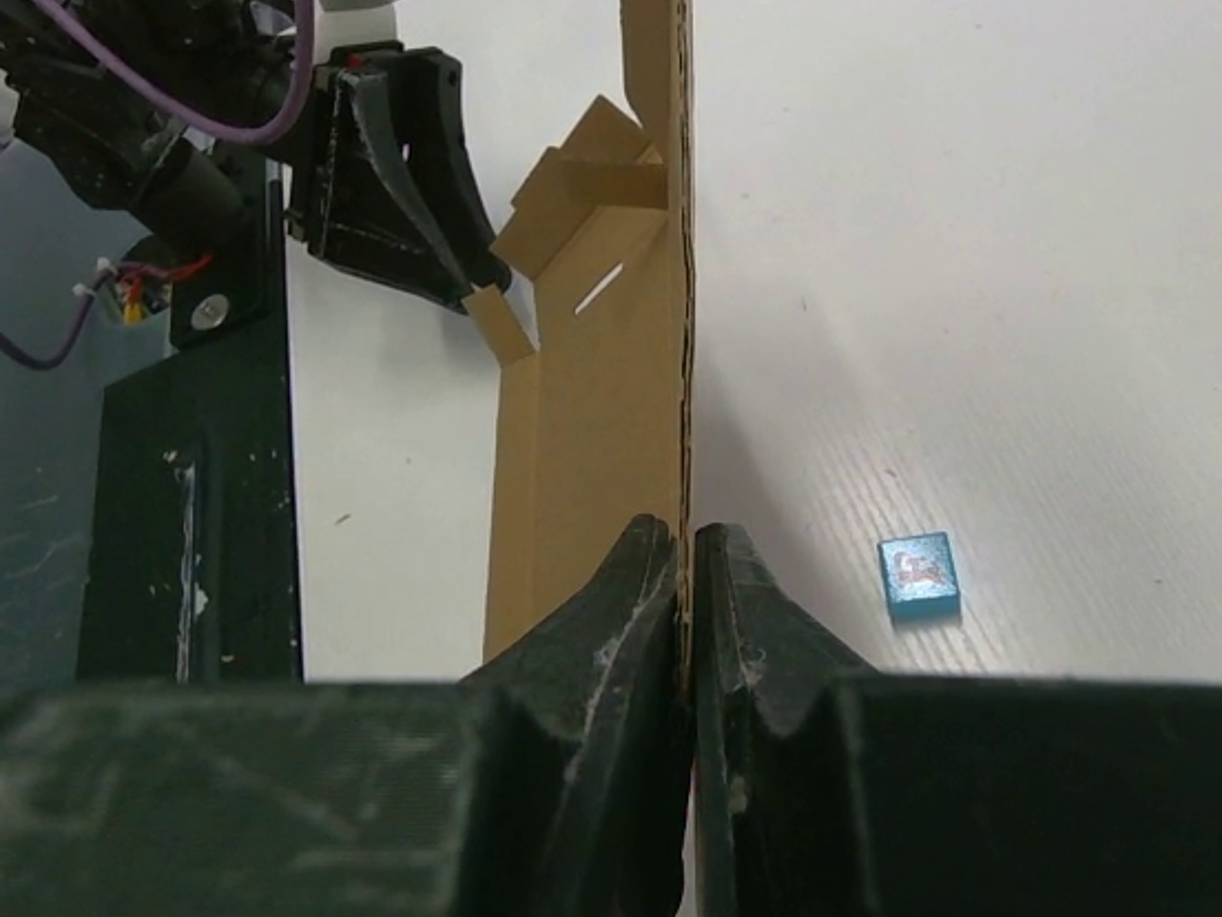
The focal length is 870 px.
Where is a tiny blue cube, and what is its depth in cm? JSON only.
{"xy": [919, 572], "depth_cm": 35.1}
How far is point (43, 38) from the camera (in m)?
0.419
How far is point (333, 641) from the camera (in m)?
0.434
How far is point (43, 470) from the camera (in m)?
0.553
